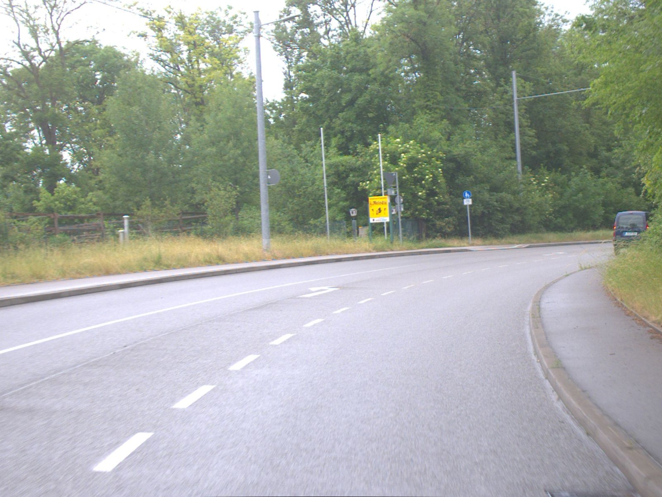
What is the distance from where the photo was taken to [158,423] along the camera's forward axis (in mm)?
10450

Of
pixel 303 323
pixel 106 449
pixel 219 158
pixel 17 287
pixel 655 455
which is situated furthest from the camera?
pixel 219 158

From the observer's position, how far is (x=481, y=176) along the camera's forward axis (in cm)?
7730

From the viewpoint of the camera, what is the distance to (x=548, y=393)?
12.8m

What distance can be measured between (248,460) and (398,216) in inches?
2263

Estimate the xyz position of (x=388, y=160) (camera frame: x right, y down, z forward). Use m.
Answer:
(3.16, -4.86, 78.36)

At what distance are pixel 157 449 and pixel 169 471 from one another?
2.66 ft

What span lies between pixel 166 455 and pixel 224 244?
40879 millimetres

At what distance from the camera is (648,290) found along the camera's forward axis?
20.3 m

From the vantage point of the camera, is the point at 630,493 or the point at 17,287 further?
the point at 17,287

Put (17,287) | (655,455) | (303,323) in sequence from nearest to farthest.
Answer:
(655,455), (303,323), (17,287)

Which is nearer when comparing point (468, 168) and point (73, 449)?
point (73, 449)

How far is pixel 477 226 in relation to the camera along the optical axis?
260 feet

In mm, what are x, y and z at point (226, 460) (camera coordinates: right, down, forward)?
(-664, 1334, 8982)

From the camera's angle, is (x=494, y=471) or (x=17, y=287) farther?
(x=17, y=287)

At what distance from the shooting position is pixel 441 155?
76411 millimetres

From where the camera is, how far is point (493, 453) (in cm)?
940

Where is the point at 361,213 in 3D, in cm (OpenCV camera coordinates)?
(170, -194, 7850)

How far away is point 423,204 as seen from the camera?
7635 cm

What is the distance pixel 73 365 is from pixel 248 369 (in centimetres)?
179

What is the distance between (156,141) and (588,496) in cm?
4968

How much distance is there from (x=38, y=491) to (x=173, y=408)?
3.47 meters

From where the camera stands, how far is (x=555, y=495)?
26.5ft
